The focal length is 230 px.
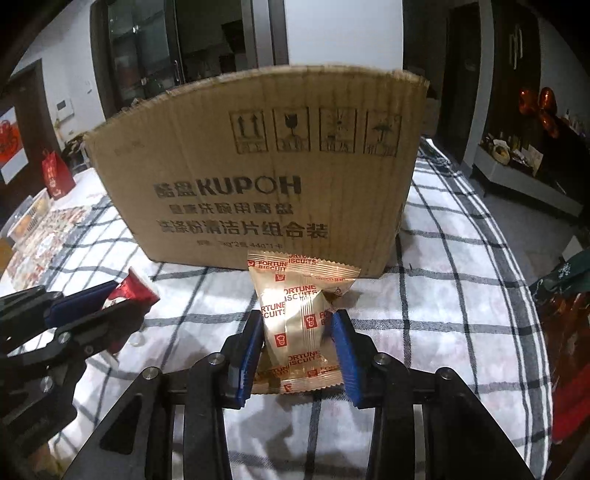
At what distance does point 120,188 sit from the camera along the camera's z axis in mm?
129

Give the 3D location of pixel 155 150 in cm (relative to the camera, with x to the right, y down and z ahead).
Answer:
(-8.5, -6.2, 10.6)

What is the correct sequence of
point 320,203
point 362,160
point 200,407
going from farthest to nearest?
point 320,203, point 362,160, point 200,407

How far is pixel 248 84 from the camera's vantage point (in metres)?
0.078

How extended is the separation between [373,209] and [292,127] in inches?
2.50

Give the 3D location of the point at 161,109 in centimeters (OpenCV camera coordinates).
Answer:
(-7.2, -7.7, 8.5)

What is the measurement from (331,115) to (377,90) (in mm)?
24

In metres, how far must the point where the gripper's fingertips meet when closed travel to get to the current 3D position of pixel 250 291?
0.064

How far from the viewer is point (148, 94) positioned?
1.075 m

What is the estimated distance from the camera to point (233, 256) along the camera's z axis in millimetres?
177

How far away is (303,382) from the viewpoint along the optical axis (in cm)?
10.8

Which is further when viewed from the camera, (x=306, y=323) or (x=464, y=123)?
(x=464, y=123)

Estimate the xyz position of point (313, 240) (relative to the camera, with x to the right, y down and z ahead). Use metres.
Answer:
(0.010, -0.009, 0.150)

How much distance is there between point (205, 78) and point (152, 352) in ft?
13.073

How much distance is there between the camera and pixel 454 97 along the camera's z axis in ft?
5.734

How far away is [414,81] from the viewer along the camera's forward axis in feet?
0.220

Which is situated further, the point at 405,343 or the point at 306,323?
the point at 405,343

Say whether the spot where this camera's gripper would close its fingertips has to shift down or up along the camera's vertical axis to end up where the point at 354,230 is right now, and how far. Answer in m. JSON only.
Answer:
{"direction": "up", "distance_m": 0.051}

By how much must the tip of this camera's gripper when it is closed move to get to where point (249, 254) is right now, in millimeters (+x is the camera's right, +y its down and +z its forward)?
(-31, -36, 8)

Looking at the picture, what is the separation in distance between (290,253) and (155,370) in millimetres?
118

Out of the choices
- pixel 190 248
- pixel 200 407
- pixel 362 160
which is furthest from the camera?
pixel 190 248

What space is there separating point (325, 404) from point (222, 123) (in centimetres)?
16.7

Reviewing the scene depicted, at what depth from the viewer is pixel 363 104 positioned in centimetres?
8.0

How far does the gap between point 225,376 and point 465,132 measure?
2823 millimetres

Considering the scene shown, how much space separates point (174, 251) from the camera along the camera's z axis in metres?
0.184

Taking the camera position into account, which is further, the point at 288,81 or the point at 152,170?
the point at 152,170

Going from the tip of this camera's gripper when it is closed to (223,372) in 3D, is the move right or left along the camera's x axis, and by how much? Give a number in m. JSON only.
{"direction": "left", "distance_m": 0.028}
